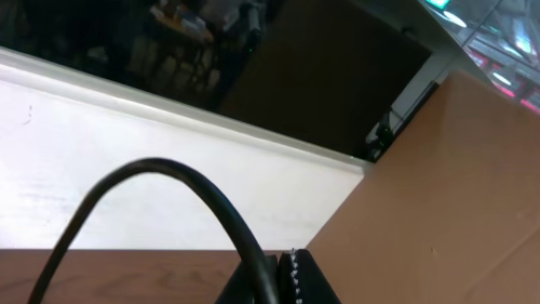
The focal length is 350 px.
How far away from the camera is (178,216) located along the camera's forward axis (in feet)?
2.766

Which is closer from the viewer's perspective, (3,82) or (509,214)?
(3,82)

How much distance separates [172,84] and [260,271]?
0.678 m

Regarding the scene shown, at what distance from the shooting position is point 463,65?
1021mm

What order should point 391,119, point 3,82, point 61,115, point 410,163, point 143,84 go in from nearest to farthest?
point 3,82 → point 61,115 → point 143,84 → point 410,163 → point 391,119

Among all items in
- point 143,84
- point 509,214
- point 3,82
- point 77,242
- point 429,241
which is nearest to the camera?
point 3,82

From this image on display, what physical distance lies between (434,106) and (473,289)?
0.483 metres

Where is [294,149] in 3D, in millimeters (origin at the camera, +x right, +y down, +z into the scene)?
(62, -6, 893)

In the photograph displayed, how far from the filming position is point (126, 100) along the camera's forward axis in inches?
23.73

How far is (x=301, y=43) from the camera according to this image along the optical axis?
2.624 ft

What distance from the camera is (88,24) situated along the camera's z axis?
573 mm

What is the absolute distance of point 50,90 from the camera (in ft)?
1.747

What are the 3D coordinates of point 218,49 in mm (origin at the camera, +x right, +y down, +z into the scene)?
(-104, -209, 711)

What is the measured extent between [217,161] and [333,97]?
1.222ft

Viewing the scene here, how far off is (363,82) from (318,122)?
0.555ft

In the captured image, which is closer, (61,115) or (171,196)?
(61,115)

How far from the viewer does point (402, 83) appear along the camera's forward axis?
1.056 meters

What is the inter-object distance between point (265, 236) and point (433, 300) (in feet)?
1.599

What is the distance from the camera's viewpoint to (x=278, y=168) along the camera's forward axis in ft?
2.957

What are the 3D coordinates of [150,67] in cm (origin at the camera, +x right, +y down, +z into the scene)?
(-22.6, -16.0, 66.5)

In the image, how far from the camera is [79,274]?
72.0 cm

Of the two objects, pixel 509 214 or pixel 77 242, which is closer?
pixel 77 242

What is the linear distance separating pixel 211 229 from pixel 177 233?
92mm
